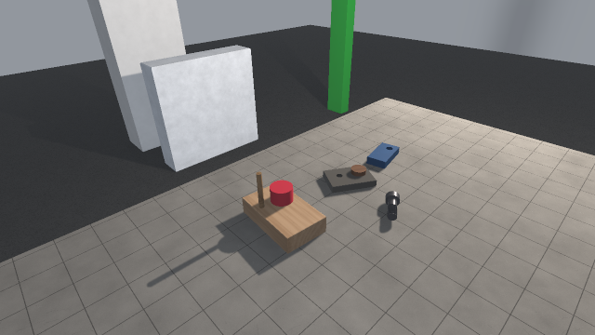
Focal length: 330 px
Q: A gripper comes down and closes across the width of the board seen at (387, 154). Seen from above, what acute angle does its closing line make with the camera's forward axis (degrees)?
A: 55°.
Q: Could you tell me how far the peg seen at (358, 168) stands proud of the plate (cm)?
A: 0.7 cm.
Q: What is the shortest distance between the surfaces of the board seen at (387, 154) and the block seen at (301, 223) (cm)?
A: 16.0 cm.
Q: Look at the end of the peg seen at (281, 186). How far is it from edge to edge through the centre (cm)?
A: 2.9 cm.
